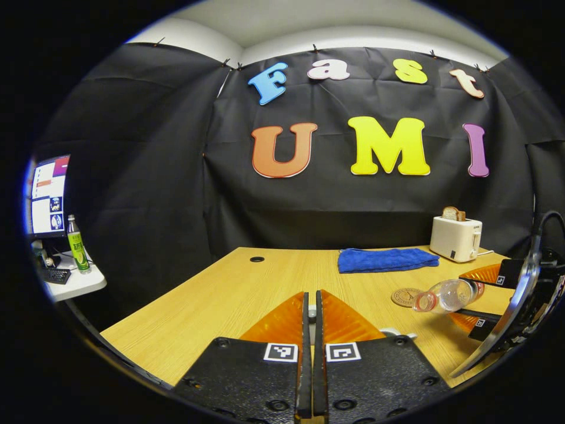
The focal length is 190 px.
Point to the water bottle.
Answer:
[445,295]

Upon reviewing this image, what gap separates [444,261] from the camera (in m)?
0.451

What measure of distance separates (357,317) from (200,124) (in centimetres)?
108.5

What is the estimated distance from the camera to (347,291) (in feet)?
1.282

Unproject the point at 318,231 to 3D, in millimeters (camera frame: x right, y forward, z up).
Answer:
(145, 745, -88)

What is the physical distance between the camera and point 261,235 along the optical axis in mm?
834

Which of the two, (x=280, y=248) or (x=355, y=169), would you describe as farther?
(x=280, y=248)

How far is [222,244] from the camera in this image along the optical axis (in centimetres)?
91.0

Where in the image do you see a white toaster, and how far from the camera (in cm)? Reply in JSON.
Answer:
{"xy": [456, 237], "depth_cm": 41.5}

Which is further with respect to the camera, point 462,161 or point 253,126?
point 253,126

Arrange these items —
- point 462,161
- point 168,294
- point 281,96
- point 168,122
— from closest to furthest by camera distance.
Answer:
point 168,294, point 462,161, point 168,122, point 281,96

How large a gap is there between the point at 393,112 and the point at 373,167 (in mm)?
331

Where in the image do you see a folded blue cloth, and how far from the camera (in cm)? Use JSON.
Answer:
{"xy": [386, 259], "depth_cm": 51.2}

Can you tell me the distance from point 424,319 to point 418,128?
0.808 m

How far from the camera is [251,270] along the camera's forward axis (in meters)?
0.551

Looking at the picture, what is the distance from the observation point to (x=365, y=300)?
34.1 cm

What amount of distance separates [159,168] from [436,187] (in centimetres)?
117.4

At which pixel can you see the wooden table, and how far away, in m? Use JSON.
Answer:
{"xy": [222, 294], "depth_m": 0.389}

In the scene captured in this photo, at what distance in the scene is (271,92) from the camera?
0.820 m

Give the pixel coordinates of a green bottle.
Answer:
[78,250]

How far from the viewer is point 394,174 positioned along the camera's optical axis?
638mm

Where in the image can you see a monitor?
(48,194)

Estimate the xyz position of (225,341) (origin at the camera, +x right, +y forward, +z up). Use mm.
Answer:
(-31, 67, -69)
